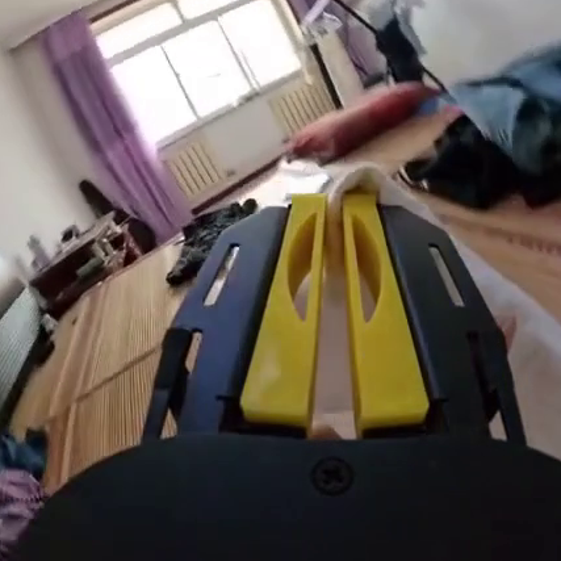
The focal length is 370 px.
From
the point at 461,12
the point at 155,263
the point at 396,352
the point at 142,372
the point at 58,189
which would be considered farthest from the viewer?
the point at 58,189

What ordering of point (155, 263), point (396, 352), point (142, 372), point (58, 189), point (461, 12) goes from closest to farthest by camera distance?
1. point (396, 352)
2. point (142, 372)
3. point (155, 263)
4. point (461, 12)
5. point (58, 189)

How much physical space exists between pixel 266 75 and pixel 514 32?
3.309m

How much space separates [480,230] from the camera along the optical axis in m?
0.859

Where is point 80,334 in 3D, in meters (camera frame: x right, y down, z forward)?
(-0.985, 0.300, 1.738)

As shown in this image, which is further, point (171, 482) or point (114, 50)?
point (114, 50)

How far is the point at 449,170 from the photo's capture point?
0.994 meters

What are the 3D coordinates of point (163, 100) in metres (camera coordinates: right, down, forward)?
(-1.608, -2.277, 4.406)

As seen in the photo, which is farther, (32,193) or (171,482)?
(32,193)

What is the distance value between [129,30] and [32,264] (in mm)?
3392

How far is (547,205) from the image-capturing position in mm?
762

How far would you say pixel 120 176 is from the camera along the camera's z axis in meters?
4.356

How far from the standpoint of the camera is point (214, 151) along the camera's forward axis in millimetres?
4722

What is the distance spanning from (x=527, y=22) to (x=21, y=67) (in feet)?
19.277

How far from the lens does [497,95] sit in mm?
802

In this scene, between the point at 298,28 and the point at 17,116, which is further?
the point at 298,28

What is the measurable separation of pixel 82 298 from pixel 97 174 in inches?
109.56

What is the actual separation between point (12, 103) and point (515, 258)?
4.756m

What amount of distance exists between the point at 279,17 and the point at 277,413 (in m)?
5.683

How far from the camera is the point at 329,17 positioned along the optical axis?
3.187m

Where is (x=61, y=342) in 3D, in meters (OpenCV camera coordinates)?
(-1.149, 0.367, 1.812)

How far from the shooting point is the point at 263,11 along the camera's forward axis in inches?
170.38

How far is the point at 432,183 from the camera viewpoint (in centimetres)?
105.8
